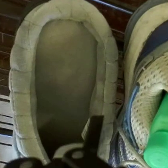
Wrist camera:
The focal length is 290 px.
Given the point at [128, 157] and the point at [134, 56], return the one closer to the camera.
point at [134, 56]
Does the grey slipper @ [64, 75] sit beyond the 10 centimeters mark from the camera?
yes
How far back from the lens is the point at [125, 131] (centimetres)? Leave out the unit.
26.2
